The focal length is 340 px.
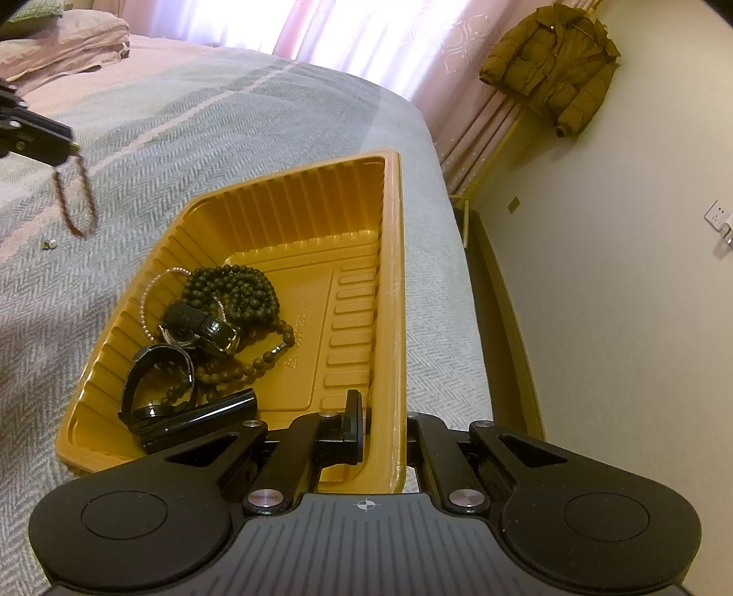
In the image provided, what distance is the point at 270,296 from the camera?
0.819 feet

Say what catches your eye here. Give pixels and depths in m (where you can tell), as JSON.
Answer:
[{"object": "brown jacket", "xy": [554, 64], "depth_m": 1.084}, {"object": "thin pale bead bracelet", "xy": [151, 293]}, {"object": "yellow plastic tray", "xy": [389, 239], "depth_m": 0.162}, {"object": "small pearl earring", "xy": [47, 245]}, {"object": "grey bedspread", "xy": [137, 137], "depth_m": 0.380}]

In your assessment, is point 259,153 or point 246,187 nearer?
point 246,187

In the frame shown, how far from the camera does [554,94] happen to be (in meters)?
1.163

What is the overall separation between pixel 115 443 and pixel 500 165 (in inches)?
80.68

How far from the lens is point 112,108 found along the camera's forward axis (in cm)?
40.5

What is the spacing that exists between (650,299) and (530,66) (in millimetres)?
1176

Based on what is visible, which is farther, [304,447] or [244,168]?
[244,168]

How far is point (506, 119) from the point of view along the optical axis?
1.474 meters

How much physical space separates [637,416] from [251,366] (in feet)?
3.534

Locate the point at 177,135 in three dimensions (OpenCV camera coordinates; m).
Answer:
(-0.298, -0.288, 0.421)

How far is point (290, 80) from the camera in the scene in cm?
76.9

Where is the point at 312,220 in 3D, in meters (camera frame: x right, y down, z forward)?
(-0.049, -0.087, 0.292)

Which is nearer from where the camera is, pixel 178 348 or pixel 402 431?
pixel 402 431

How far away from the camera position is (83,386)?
0.155 meters

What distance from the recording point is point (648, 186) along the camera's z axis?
857 millimetres

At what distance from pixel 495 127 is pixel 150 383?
1888 millimetres

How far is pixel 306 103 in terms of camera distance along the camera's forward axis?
67.8cm
